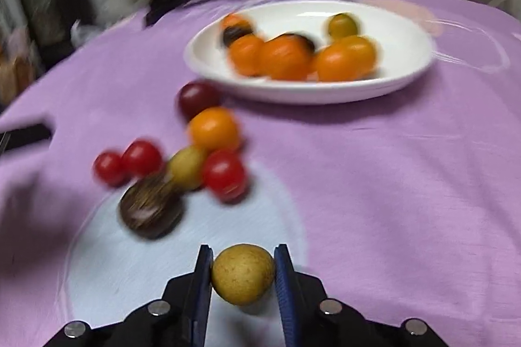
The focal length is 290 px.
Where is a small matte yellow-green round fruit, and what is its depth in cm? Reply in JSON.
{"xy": [243, 273], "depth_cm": 10.3}
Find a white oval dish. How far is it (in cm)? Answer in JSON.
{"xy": [407, 47], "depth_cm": 24.2}
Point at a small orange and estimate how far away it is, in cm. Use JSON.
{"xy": [286, 59], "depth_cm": 19.8}
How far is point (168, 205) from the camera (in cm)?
16.4
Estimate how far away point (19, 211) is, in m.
0.21
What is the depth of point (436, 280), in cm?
11.4
